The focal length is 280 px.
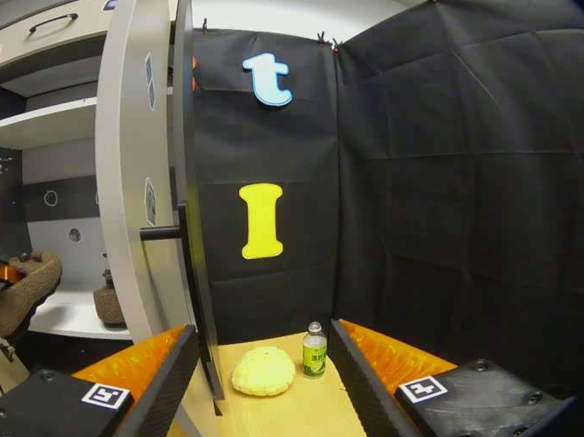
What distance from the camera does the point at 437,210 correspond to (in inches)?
30.43

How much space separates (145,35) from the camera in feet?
0.537

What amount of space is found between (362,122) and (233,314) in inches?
41.61

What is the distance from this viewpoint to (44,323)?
0.339 m

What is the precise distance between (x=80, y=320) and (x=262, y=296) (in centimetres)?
80.8

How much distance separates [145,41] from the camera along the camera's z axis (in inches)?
6.55

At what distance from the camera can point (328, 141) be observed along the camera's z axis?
1.166 meters

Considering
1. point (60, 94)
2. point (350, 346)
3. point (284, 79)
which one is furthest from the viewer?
point (284, 79)

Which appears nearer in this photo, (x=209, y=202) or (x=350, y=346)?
(x=350, y=346)

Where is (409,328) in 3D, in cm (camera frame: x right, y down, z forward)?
(44.4, 45.9, 87.8)

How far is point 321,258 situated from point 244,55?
3.519 feet

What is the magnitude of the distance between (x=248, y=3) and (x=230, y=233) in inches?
50.82

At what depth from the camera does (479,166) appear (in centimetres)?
62.2

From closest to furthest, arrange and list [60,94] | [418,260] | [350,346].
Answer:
[350,346], [60,94], [418,260]

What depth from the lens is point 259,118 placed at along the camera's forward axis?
1.035 metres

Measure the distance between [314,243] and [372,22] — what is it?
153.2 cm

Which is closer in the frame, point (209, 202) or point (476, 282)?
point (476, 282)

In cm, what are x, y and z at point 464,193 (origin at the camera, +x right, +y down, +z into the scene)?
(50.2, -7.4, 67.7)

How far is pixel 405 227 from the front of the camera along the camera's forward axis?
2.966 feet

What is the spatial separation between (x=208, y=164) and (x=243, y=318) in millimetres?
746

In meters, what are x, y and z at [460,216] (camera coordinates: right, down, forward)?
(0.498, -0.001, 0.699)

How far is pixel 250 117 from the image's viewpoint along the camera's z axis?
1020 mm

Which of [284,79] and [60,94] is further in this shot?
[284,79]
